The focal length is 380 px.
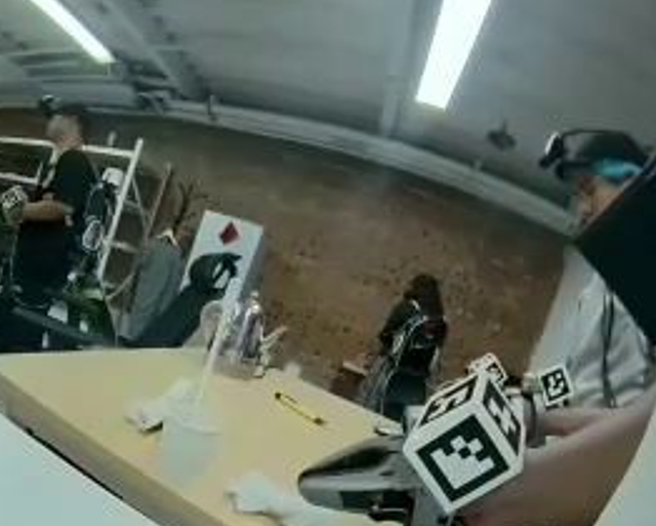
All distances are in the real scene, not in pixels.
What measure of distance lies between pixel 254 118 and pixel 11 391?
144.46 inches

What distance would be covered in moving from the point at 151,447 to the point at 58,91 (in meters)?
4.833

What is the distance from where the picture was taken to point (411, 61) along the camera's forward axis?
265.3 centimetres

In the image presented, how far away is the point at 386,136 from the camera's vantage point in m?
3.694

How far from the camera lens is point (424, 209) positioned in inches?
151.66

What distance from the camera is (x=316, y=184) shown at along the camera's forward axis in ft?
12.569

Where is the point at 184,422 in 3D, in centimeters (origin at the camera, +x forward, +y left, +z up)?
(36.4, 15.0, -17.0)

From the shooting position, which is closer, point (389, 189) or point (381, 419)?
point (381, 419)

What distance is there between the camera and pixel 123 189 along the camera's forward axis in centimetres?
320.2

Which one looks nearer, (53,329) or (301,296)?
(53,329)

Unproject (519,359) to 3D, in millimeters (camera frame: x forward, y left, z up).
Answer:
(3583, -1833, -807)

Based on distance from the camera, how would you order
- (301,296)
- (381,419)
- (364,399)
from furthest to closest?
(301,296) > (364,399) > (381,419)

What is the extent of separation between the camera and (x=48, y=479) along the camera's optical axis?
23.4 cm

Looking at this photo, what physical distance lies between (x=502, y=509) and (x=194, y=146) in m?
4.134

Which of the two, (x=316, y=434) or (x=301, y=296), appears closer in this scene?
(x=316, y=434)

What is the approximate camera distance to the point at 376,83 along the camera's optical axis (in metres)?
3.284

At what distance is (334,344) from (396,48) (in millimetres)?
2323

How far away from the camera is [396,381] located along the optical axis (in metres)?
2.379

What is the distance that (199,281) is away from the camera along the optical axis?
1.392m

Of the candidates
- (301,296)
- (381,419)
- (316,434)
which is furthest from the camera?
(301,296)

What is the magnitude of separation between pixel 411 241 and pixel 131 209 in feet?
8.792

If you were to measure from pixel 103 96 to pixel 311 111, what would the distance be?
2.233 metres

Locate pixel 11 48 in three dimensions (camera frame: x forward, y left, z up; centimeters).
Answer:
(301.1, 297.9, 252.5)
